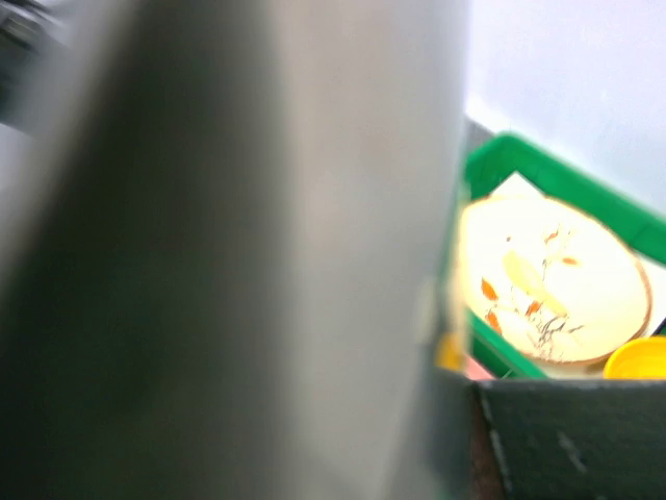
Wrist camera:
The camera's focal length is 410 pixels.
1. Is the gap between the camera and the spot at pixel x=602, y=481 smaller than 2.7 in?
yes
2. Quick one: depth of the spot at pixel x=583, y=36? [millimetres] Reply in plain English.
From the viewpoint of this photo, the spot at pixel x=583, y=36 is 457 mm away.
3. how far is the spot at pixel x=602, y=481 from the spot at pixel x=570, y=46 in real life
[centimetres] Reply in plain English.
The straight-line distance between the spot at pixel x=570, y=46 and the spot at pixel x=602, y=481 is 57.6 cm.
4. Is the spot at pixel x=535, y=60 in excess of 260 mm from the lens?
yes
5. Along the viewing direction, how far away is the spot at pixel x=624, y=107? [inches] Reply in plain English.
From the viewpoint of this photo, the spot at pixel x=624, y=107 is 18.1 in away.
